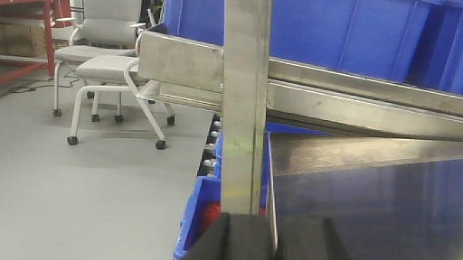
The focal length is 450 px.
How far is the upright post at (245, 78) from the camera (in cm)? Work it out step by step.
Physical size ≈ 6.1 cm
Edges: (223, 78), (267, 79)
Size in the image = √((267 - 223)² + (79 - 78)²) = 44 px
Distance from the camera = focal length · physical size / size in the image = 450 · 6.1 / 44 = 62.4 cm
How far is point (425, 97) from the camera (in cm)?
70.3
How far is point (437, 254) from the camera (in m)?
0.359
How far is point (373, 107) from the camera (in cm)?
66.9
